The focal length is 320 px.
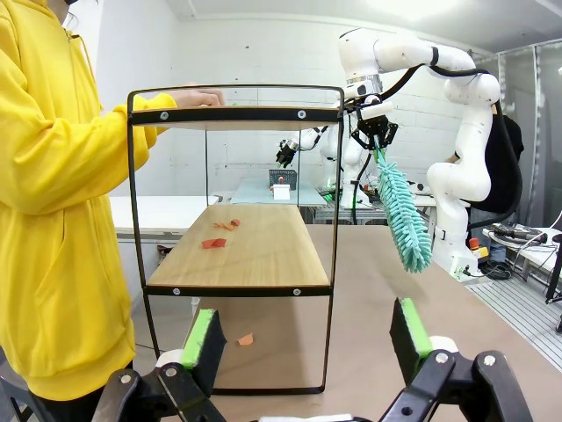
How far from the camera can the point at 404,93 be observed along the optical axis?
352.4 centimetres

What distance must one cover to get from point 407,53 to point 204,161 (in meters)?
3.129

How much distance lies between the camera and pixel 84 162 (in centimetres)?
30.8

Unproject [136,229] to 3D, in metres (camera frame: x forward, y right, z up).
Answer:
(0.301, -0.155, -0.003)

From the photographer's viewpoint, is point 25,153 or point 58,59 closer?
point 25,153

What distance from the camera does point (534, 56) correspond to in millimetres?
2197

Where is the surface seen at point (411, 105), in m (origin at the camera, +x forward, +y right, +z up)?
(3.568, 1.545, 1.515)

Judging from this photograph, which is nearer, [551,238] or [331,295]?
[331,295]

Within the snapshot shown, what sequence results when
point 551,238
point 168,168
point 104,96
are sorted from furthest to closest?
point 168,168, point 104,96, point 551,238

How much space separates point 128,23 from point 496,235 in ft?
8.667

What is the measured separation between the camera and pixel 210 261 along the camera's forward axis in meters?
0.381

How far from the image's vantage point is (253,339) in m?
0.484

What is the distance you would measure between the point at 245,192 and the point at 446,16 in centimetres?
286.0

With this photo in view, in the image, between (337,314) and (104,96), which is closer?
(337,314)

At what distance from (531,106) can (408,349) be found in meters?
3.618

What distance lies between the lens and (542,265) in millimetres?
859

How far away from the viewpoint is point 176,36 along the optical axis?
3026 mm

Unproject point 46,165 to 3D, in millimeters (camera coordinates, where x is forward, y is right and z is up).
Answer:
(279, -270, 69)

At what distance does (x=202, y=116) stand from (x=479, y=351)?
523 mm

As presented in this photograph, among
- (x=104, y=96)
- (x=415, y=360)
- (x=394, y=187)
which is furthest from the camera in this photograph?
(x=104, y=96)

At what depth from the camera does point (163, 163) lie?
121.53 inches

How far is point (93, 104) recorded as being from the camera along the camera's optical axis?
1.443 ft

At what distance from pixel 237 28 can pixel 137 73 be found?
1.605 metres
